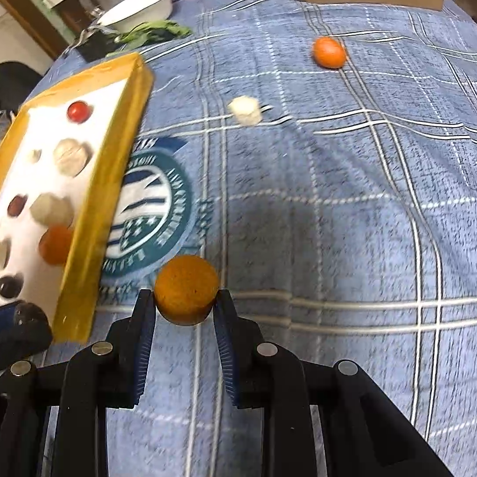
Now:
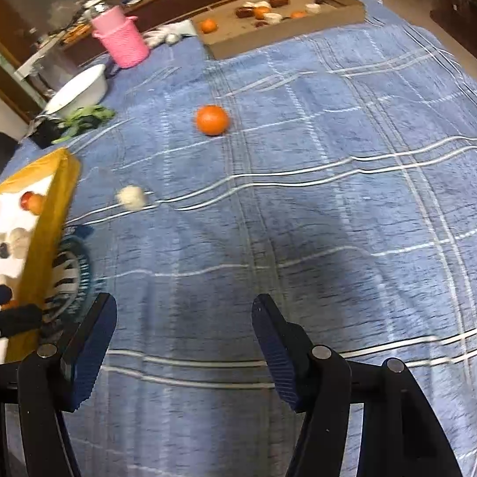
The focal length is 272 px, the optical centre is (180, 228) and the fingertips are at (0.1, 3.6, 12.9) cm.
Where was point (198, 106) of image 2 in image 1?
[306, 37]
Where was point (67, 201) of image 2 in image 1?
[140, 111]
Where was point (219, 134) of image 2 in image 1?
[335, 68]
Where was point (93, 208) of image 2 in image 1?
[184, 119]
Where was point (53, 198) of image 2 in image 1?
[126, 103]
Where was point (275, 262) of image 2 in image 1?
[419, 202]
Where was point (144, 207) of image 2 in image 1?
[262, 123]
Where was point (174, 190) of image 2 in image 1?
[296, 111]
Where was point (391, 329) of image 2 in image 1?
out of view
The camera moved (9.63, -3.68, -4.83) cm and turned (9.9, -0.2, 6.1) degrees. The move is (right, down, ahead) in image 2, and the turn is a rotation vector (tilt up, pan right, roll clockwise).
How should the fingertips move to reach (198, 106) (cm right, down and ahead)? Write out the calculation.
Same point in image 1: (306, 37)
Lens distortion: too large to triangulate
Depth by eye ≈ 30.6 cm
Right of the camera ≈ 2.2 cm
Down from the camera ≈ -14.8 cm
From the fingertips = (right, down, depth) - fingertips = (2.2, -14.8, 30.6) - (0.1, 3.6, 12.9) = (2.1, -18.4, 17.7) cm
Would the fingertips close on that exact spot? no
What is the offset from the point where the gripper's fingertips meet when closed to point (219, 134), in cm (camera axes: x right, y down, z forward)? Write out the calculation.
Same point in image 1: (335, 68)
Lens distortion: too large to triangulate
Depth by eye ≈ 27.3 cm
Right of the camera ≈ 4.1 cm
Down from the camera ≈ -9.9 cm
From the fingertips = (right, down, depth) - fingertips = (4.1, -9.9, 27.3) - (0.1, 3.6, 12.9) = (4.0, -13.5, 14.4) cm
Would the fingertips close on that exact spot? no
